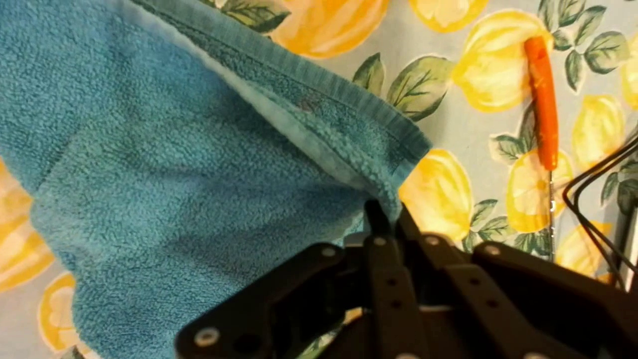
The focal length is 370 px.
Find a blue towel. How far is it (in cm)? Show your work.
Location: (174, 209)
Edges: (17, 179), (404, 179)
Size in the image = 404 - 17 = 387 px
Real size ≈ 21.1 cm
Depth = focal length * real size / size in the image = 370 * 21.1 / 387 = 20.2 cm
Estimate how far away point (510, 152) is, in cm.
28.4
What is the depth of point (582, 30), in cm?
27.7
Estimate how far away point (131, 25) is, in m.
0.167
